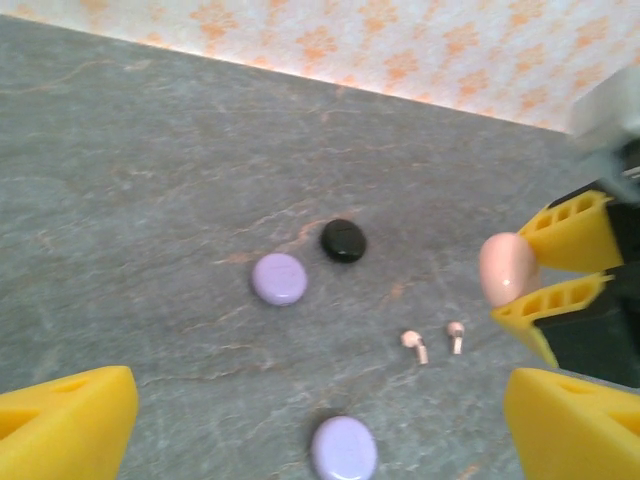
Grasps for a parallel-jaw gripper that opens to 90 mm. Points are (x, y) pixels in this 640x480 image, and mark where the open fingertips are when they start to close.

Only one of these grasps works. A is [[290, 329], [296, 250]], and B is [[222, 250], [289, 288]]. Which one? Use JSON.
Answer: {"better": "A", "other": "finger_hits_object"}

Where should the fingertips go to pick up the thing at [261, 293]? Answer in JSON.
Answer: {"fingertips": [[243, 265], [311, 301]]}

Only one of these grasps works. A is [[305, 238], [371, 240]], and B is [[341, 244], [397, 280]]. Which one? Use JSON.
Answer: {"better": "A", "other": "finger_hits_object"}

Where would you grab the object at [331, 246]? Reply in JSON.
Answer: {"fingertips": [[313, 226], [368, 264]]}

